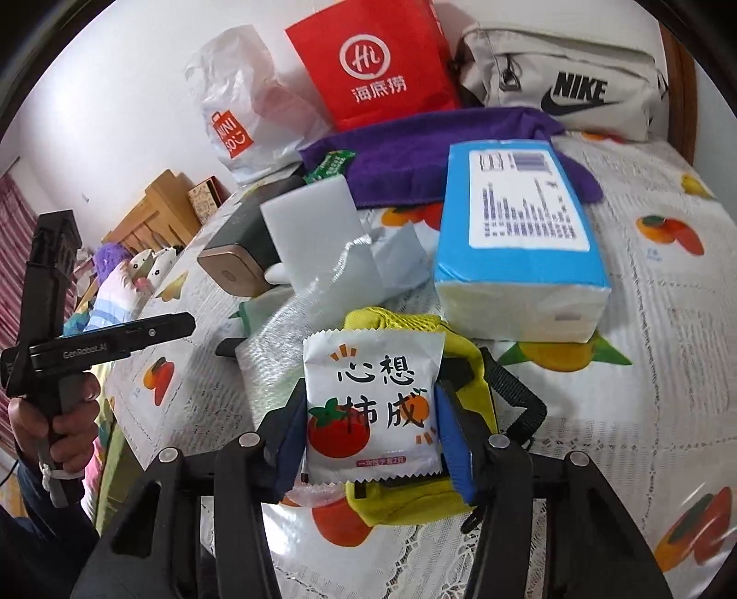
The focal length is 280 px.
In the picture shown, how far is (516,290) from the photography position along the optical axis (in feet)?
0.380

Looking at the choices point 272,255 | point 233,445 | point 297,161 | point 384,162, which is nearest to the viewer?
point 233,445

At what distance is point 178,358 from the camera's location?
0.842 feet

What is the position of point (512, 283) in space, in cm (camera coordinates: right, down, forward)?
(6.1, -1.3, 11.4)

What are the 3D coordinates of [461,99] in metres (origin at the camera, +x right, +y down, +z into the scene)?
(0.143, -0.353, 0.355)

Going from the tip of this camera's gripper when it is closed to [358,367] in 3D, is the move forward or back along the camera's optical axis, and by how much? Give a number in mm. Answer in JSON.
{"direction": "back", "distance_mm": 24}

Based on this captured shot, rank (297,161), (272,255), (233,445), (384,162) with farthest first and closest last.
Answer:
(297,161), (384,162), (272,255), (233,445)

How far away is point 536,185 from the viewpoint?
140 mm

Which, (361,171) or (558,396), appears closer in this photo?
(558,396)

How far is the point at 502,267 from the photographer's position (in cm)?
11.8

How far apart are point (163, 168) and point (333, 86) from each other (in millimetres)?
837

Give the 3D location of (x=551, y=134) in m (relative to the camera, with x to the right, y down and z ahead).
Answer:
(0.247, -0.249, 0.280)

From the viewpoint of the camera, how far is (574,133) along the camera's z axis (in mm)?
278

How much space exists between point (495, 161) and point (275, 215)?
15.3 centimetres

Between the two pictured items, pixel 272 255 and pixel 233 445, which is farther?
pixel 272 255

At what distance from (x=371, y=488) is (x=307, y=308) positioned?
9.7 centimetres

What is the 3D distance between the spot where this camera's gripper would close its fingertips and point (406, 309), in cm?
7.9

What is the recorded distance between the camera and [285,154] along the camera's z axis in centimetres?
45.3

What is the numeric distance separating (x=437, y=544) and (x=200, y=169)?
42.23 inches

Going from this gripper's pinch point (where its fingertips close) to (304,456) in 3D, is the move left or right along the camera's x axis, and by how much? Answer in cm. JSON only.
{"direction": "left", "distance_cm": 2.7}

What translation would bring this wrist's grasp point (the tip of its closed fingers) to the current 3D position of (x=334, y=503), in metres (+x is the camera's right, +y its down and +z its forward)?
(-0.023, 0.069, 0.002)

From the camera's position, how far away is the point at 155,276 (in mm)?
976

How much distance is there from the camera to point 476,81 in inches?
12.32

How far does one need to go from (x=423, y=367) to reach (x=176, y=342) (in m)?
0.303

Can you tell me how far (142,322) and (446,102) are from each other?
47.8cm

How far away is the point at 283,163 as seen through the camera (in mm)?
474

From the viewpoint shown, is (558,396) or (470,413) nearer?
(470,413)
